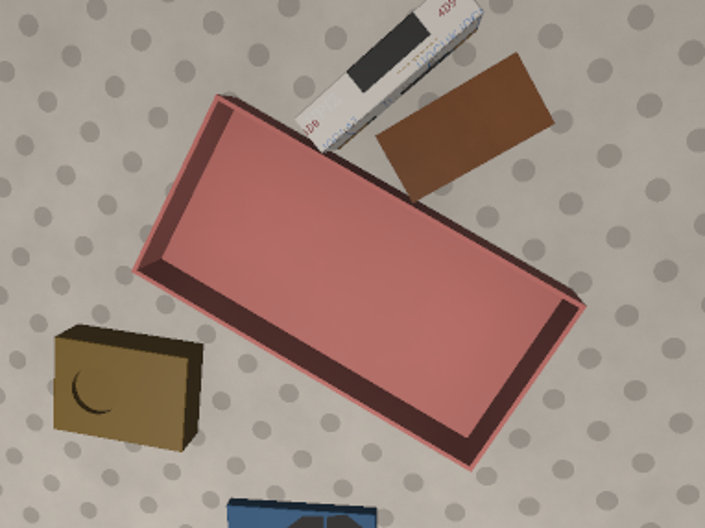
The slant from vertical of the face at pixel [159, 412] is 90°.
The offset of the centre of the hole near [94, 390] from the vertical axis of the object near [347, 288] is 0.194m.
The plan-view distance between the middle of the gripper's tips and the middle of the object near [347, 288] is 0.027m.
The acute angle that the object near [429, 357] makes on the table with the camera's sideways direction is 29°.
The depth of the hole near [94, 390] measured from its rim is 0.006m.
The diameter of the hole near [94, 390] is 0.034m.
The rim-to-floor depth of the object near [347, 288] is 0.039m.
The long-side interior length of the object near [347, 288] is 0.242m.
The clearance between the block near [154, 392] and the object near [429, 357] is 0.037m.
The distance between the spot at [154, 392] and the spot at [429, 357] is 0.187m.
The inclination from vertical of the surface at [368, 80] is 90°.
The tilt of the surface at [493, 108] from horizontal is 0°.
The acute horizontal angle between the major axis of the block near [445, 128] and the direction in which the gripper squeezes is 30°.
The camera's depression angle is 77°.
